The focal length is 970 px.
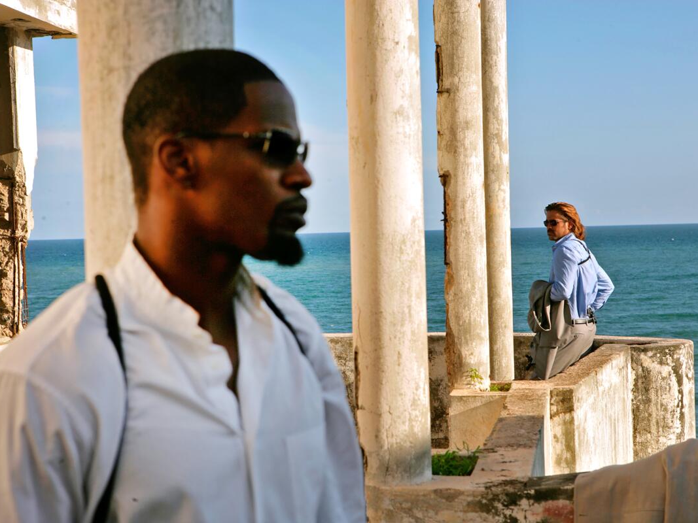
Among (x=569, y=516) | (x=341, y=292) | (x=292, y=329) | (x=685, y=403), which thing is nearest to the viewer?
(x=292, y=329)

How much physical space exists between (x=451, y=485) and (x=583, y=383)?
306 centimetres

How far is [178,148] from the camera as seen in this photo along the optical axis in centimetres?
163

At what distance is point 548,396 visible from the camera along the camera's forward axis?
7603 millimetres

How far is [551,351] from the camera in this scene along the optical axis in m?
8.68

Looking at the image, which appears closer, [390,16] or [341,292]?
[390,16]

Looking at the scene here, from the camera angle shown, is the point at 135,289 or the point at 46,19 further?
the point at 46,19

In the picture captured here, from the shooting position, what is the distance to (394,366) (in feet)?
17.0

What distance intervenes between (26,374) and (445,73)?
23.4 feet

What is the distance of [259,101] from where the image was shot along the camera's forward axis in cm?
167

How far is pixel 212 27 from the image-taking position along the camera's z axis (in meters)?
1.91

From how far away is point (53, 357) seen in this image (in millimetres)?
1429

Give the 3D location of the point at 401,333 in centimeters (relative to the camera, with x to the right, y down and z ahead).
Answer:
(28, 38, 514)

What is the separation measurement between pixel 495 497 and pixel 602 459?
145 inches

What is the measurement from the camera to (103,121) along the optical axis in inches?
74.4

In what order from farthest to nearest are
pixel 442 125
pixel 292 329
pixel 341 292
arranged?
1. pixel 341 292
2. pixel 442 125
3. pixel 292 329

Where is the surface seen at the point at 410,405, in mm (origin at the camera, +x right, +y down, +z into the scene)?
(335, 785, 5260)

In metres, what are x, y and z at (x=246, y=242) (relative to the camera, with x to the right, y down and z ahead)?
(-0.18, -0.03, 1.67)

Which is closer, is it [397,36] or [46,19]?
[397,36]

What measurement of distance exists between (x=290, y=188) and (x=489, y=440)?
197 inches

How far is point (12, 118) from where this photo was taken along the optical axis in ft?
38.0

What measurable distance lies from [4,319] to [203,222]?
35.4 ft

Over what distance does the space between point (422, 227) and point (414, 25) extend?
1091 millimetres
